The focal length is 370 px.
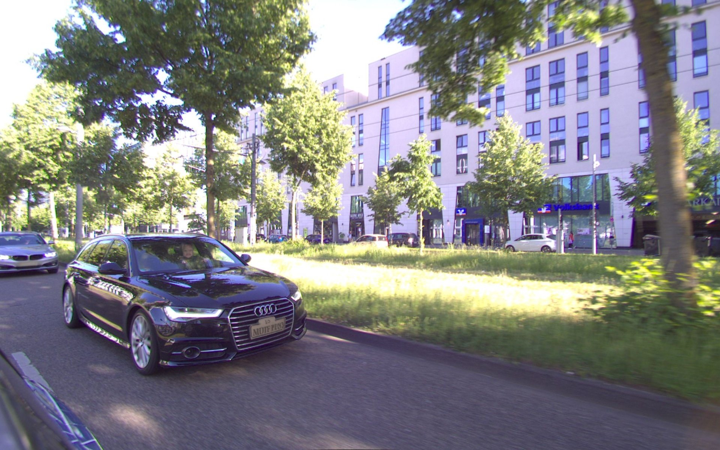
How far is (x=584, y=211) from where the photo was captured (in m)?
35.8

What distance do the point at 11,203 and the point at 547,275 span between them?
4751 cm

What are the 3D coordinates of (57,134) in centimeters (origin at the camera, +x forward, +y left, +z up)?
(2140, 1697, 495)

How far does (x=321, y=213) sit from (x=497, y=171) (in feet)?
63.7

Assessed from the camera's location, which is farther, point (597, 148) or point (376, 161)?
point (376, 161)

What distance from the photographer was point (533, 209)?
83.1ft

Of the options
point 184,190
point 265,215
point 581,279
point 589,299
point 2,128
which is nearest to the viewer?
point 589,299

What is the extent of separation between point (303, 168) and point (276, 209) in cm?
1973

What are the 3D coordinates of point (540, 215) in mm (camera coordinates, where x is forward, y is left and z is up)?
(38459, -19080, 781)

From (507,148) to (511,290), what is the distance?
70.9ft

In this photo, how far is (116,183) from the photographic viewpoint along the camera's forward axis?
54.1ft

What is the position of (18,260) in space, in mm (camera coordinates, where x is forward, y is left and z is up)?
(13155, 11810, -1247)

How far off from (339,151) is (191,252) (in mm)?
19588

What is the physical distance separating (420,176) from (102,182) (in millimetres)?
14671

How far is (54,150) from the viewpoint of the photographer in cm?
2155

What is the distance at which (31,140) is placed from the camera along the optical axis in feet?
73.3

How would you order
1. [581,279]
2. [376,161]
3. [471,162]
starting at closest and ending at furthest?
[581,279] < [471,162] < [376,161]

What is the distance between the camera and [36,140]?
2122 cm

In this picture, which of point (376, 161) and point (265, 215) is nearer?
point (265, 215)

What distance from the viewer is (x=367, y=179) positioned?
53621mm

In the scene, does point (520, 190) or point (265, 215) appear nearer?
point (520, 190)

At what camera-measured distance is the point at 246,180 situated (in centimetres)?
3157

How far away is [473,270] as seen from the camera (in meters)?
14.1
